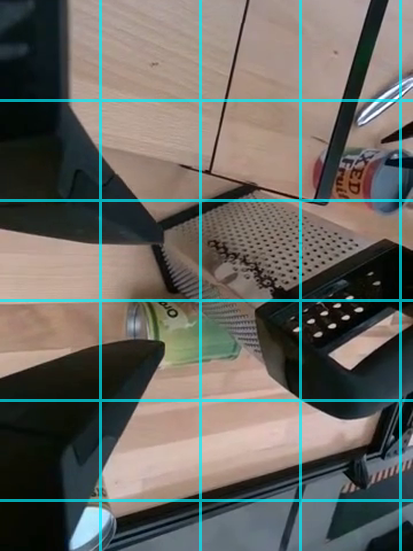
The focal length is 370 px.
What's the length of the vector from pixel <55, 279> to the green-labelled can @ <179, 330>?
about 12.0cm
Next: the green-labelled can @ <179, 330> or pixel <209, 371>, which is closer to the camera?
the green-labelled can @ <179, 330>
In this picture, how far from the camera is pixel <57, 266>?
about 33.1cm
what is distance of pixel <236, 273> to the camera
about 26.4cm
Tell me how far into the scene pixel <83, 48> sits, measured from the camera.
about 24.4cm
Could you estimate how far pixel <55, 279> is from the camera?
about 33.5cm
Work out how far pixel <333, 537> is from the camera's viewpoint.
about 276.6cm
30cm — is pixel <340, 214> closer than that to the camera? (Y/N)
N
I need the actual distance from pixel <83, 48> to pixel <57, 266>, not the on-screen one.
about 17.6cm
